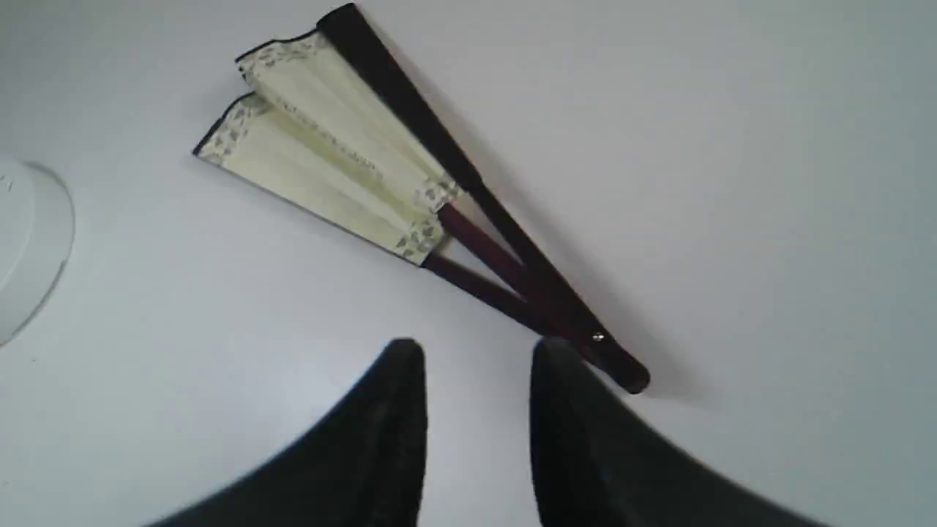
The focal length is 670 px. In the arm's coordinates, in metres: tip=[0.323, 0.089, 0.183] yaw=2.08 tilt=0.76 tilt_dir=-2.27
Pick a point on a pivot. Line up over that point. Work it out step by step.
Pivot: at (596, 337)
Spot straight below the gripper: (616, 445)
Gap right in the picture: about -0.002 m
Gap up in the picture: about 0.045 m
Picture right, in the arm's axes = (cos(yaw), sin(yaw)) = (cos(2.08), sin(2.08)) = (-0.487, 0.873)
Picture up, in the arm's axes = (-sin(yaw), cos(yaw)) = (-0.873, -0.487)
Move = gap right * picture right + gap up * picture up = -0.002 * (-0.487, 0.873) + 0.045 * (-0.873, -0.487) = (-0.038, -0.024) m
Goal = tip + move = (0.323, 0.089) + (-0.038, -0.024) = (0.285, 0.065) m
Length of the move = sqrt((-0.038)^2 + (-0.024)^2) = 0.045 m
Lined up already (within 0.02 m)? 0.045 >= 0.02, so no
